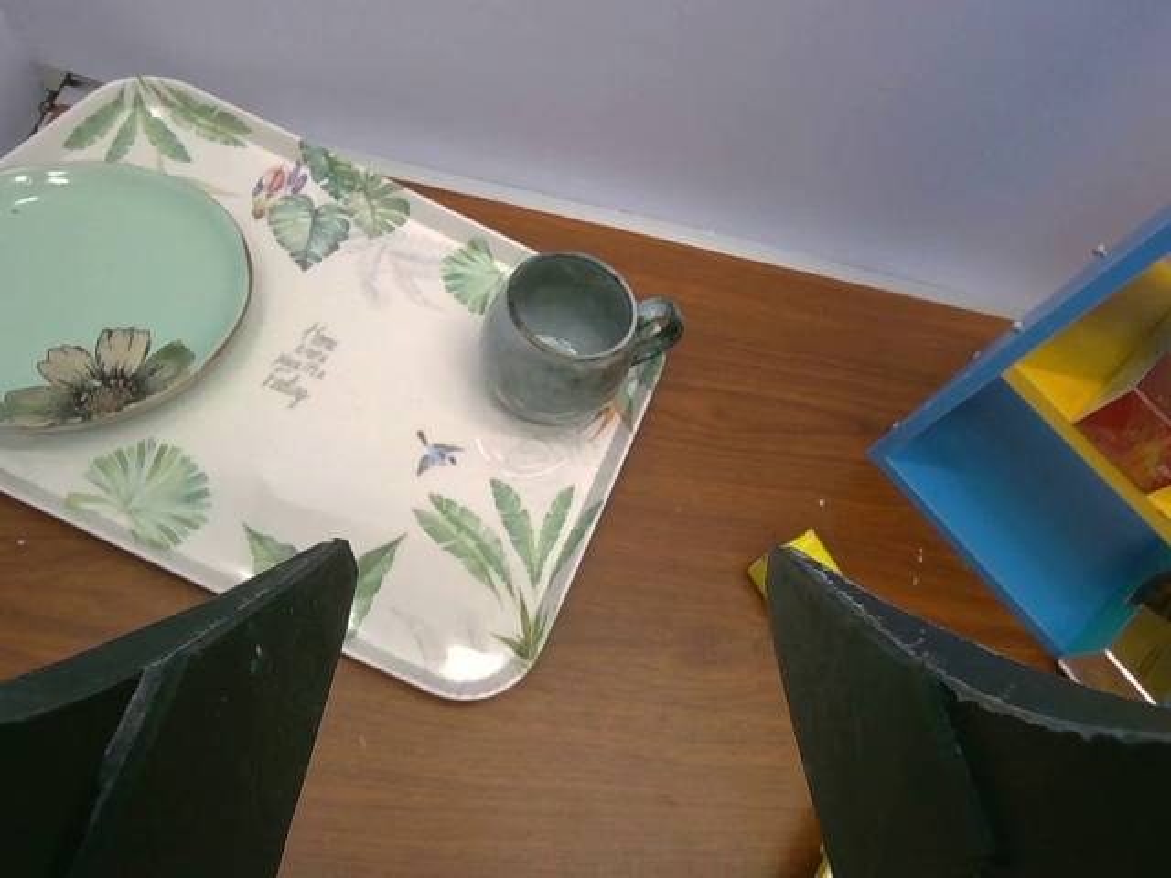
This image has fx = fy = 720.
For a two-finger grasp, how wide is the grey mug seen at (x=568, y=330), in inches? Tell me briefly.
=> The grey mug seen at (x=568, y=330) is roughly 4.2 inches across.
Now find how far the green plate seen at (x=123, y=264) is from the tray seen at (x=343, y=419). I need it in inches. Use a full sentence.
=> From the tray seen at (x=343, y=419) to the green plate seen at (x=123, y=264) it is 6.7 inches.
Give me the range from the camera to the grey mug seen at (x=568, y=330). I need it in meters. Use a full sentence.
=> The grey mug seen at (x=568, y=330) is at a depth of 0.459 meters.
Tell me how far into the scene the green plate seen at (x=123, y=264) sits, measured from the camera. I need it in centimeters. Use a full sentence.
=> From where the picture was taken, the green plate seen at (x=123, y=264) is about 44.4 centimeters away.
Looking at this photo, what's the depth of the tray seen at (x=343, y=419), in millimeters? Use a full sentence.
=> From where the picture was taken, the tray seen at (x=343, y=419) is about 445 millimeters away.
